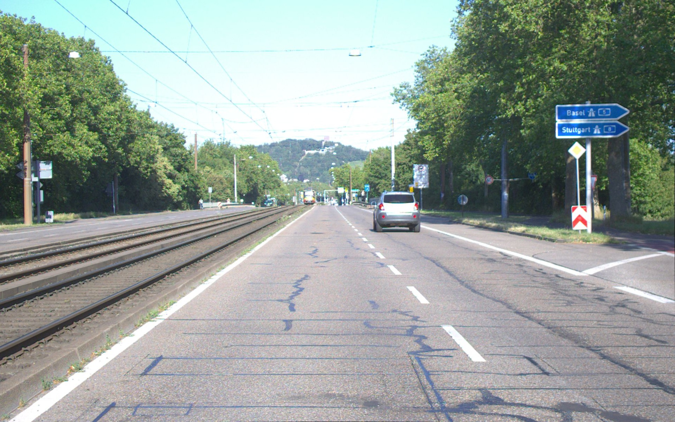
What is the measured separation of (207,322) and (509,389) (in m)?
5.75

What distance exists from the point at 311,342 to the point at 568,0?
3714 centimetres

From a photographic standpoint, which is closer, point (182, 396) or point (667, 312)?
point (182, 396)

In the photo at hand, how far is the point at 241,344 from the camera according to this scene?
40.3 feet

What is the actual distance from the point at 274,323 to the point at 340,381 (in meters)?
4.63

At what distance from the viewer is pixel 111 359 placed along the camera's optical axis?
11.1 m

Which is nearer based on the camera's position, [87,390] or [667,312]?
[87,390]

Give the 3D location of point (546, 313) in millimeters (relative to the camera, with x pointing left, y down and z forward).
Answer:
(-2748, 1385, 15674)

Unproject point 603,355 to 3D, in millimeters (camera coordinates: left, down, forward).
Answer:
(-2579, 1417, 11577)

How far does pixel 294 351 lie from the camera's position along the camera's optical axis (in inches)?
462

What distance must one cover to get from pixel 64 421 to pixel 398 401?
2.46 metres

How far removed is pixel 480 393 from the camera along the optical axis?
944cm

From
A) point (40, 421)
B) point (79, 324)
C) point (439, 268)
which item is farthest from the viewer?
point (439, 268)

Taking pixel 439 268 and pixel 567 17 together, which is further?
pixel 567 17

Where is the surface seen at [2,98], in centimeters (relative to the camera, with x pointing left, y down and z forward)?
(1957, -631, 7090)

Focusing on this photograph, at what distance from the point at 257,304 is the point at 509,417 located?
8.71 metres

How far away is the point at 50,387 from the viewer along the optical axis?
9206mm

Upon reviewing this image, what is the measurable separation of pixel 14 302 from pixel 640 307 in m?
9.83

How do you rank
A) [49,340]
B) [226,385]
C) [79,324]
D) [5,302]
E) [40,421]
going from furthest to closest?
[5,302] > [79,324] > [49,340] > [226,385] > [40,421]

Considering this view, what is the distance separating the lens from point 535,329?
13.7 meters

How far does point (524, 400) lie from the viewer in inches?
358

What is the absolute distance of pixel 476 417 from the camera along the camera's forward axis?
8564mm

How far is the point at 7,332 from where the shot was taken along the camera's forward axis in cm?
1516
